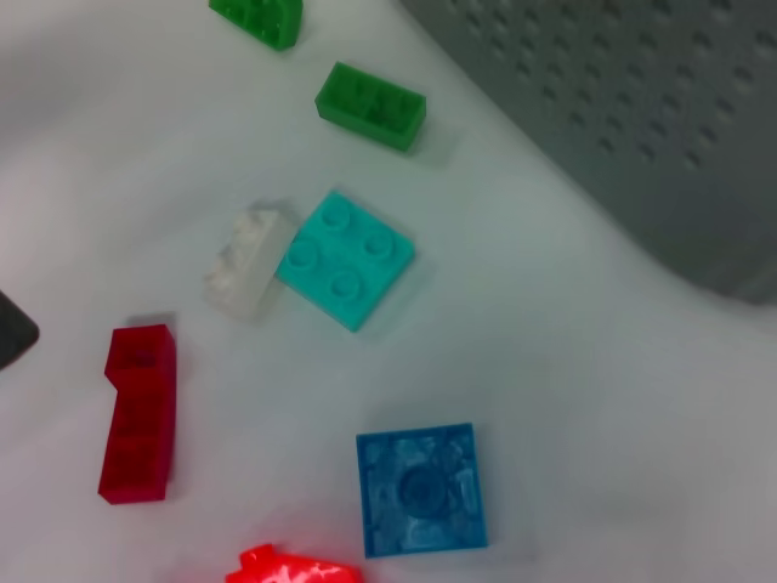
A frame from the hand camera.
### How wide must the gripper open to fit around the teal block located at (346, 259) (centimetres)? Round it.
About 3 centimetres.

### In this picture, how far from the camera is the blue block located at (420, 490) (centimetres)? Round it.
The depth is 19 centimetres.

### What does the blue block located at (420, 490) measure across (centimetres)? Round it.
My estimate is 3 centimetres.

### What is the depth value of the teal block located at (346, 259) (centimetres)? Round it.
22 centimetres from the camera.

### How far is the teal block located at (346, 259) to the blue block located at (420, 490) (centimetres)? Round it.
I get 7 centimetres.

